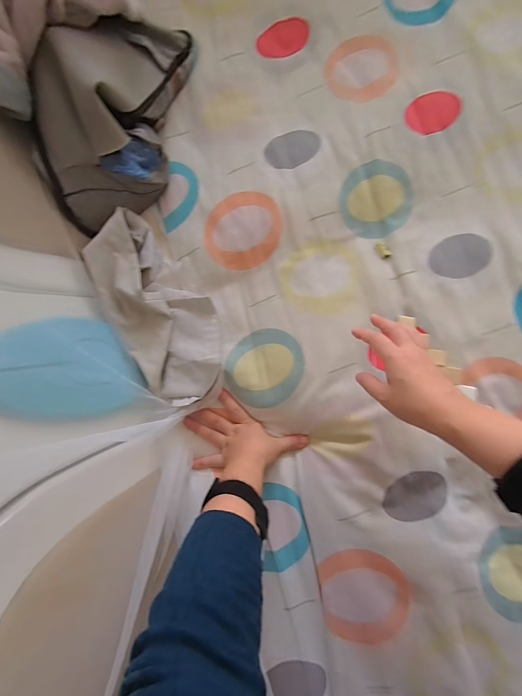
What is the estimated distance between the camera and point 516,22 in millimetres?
479

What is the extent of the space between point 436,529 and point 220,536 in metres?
0.320

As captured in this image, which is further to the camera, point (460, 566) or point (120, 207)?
point (120, 207)

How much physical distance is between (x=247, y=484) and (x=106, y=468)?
0.630 feet

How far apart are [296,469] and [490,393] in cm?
29.8

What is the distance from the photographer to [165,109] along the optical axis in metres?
0.505

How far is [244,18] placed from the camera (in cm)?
51.9

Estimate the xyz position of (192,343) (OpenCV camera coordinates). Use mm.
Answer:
(-104, -7, 458)

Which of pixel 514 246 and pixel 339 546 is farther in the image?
pixel 514 246

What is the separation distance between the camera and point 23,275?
373 mm

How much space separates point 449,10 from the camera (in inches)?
19.45

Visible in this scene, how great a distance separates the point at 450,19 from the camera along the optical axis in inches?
19.29

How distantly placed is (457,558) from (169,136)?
76.2 centimetres

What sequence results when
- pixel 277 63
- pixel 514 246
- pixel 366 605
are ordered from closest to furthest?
1. pixel 366 605
2. pixel 514 246
3. pixel 277 63

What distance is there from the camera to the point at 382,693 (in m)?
0.386

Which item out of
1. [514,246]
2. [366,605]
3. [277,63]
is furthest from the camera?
[277,63]

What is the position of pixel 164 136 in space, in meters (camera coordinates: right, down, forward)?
(-0.163, -0.357, 0.510)

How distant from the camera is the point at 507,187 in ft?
1.551

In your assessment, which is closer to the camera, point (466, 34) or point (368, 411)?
point (368, 411)

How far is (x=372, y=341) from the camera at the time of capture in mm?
345

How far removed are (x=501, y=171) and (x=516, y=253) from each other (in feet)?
0.446

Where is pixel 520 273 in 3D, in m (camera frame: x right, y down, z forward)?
(0.387, -0.111, 0.451)

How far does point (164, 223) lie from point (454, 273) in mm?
461
